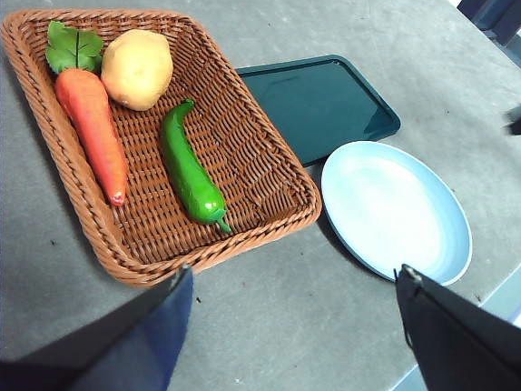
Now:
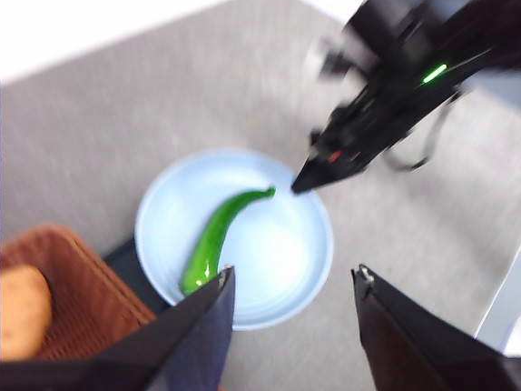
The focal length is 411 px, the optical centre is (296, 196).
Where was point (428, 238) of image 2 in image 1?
[490, 182]
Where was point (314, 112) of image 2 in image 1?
[407, 49]
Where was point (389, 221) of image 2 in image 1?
[458, 156]
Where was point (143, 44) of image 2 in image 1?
out of view
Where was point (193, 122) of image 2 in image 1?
[302, 11]
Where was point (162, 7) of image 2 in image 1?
out of view
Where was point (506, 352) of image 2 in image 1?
out of view
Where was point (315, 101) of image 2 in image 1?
[410, 42]
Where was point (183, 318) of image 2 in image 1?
on the gripper
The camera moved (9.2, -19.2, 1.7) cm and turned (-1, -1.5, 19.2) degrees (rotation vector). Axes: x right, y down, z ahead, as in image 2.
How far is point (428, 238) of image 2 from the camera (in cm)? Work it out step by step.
Match in image 1: (490, 182)
Lens distortion: small
Corrected for the turn = (490, 182) rotated by (1, 1.5, -19.2) degrees = (487, 109)
Parallax in y = 109 - 238 = -129 px
Pixels from centre = 109 - 196 = -87 px
Depth = (focal length * move down - pixels from centre * move ahead) / parallax = (411 * (-19.2) - (-87) * 1.7) / (-129) = (-7891.2 - (-147.9)) / (-129) = -7743.3 / (-129) = 60.0 cm
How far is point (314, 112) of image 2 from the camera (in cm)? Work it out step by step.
Match in image 1: (407, 49)
Lens distortion: small
Corrected for the turn = (407, 49) rotated by (1, 1.5, -19.2) degrees = (363, 10)
Parallax in y = 10 - 112 = -102 px
Pixels from centre = 10 - 196 = -186 px
Depth = (focal length * move down - pixels from centre * move ahead) / parallax = (411 * (-19.2) - (-186) * 1.7) / (-102) = (-7891.2 - (-316.2)) / (-102) = -7575 / (-102) = 74.3 cm
